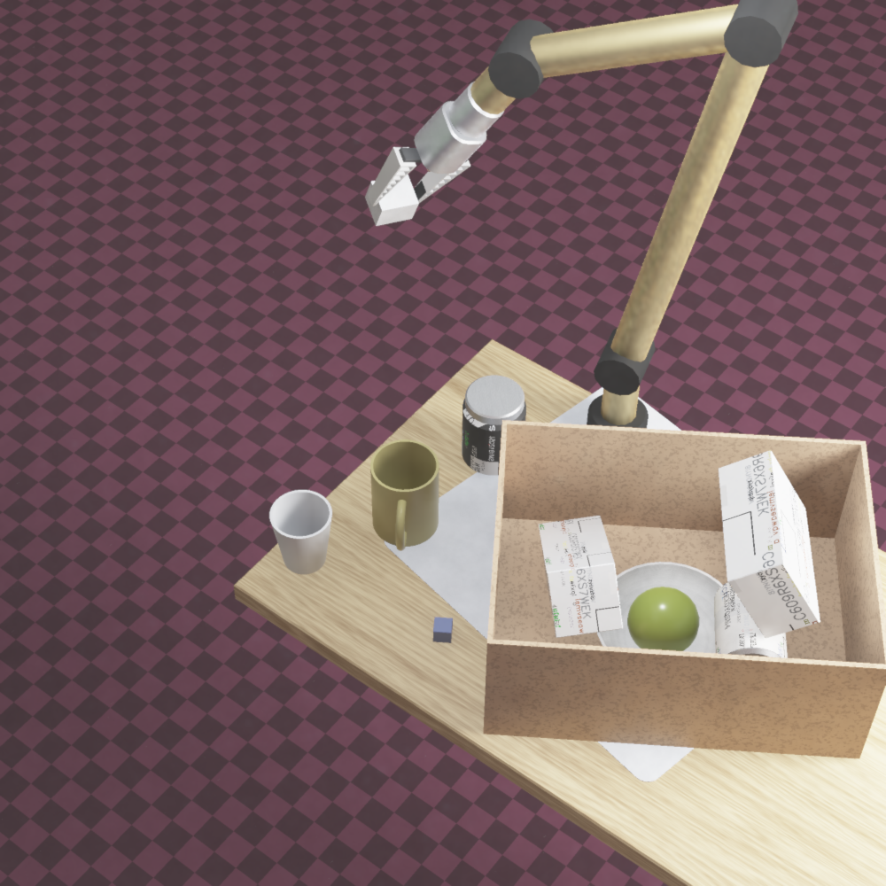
The camera is separated from the box at (767, 545) by 175 cm.
The distance from the camera to the block at (394, 204) comes out to 199 cm.
In camera coordinates, the cup at (302, 530) has a depth of 202 cm.
Taking depth into account, the box at (767, 545) and the cup at (302, 530) are 56 cm apart.
Of the pair pixel (505, 781) and the jar at (487, 420), the one farther out is pixel (505, 781).
Pixel (441, 740) appears at a camera distance of 273 cm.
In camera coordinates, pixel (489, 137) has a depth of 371 cm.
